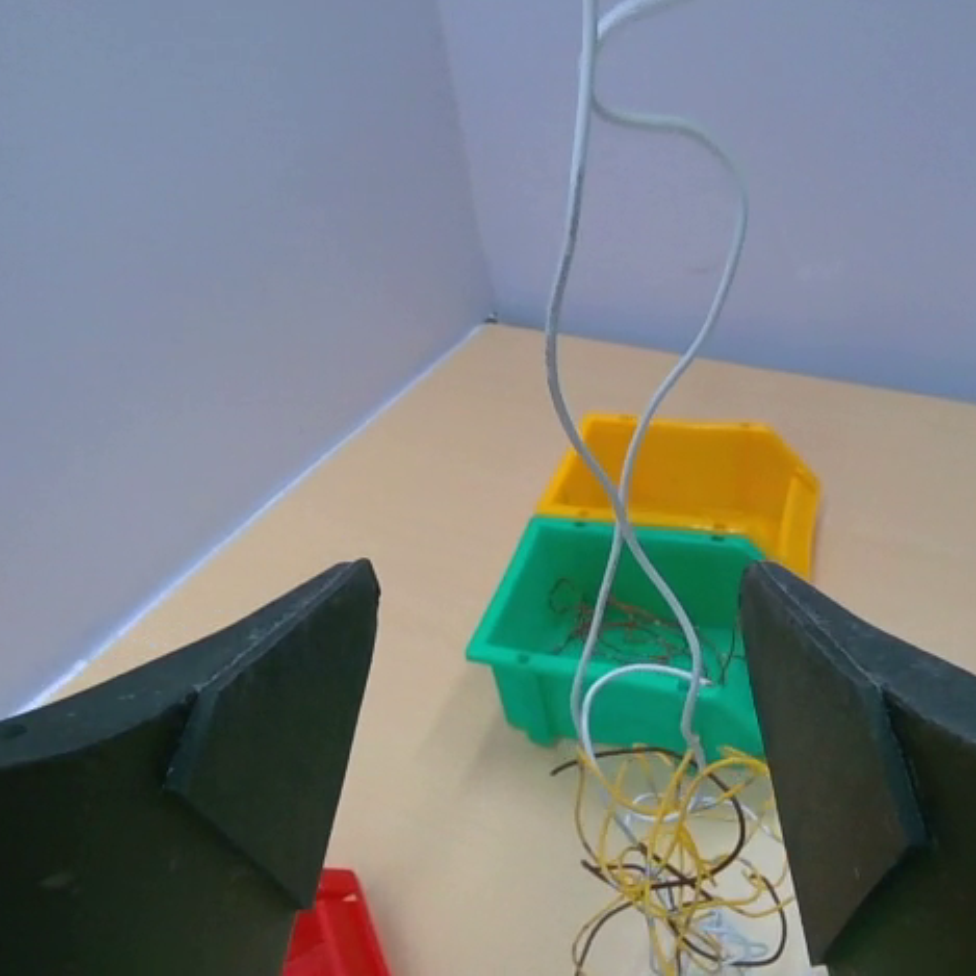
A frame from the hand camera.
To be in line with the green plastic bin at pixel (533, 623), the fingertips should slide 2.9 cm left.
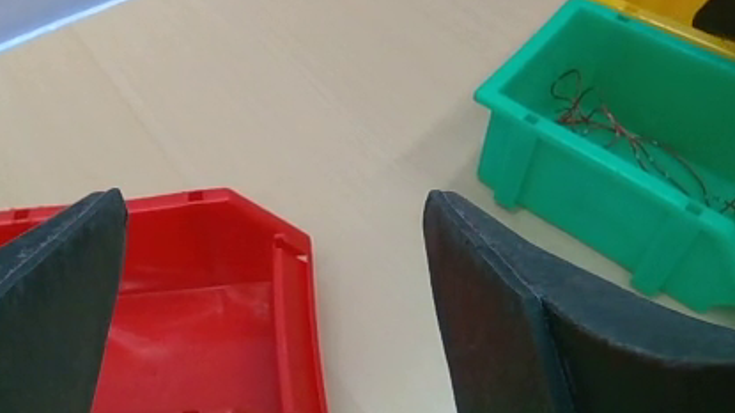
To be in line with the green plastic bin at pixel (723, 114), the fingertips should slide 25.7 cm right.
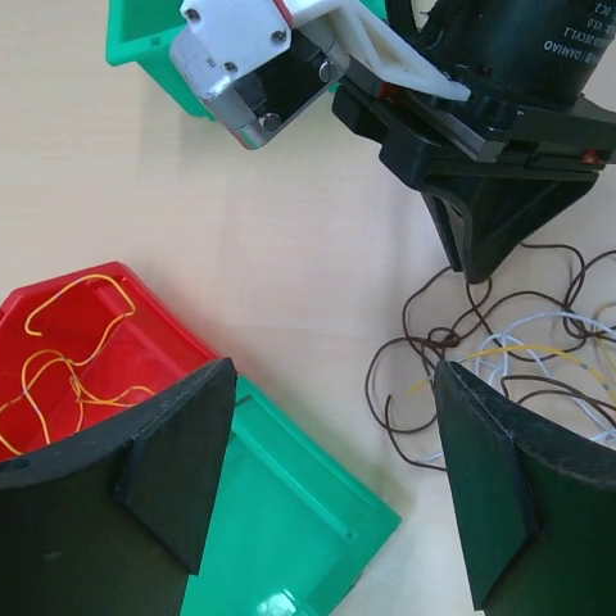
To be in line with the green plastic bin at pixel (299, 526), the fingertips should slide 2.5 cm left.
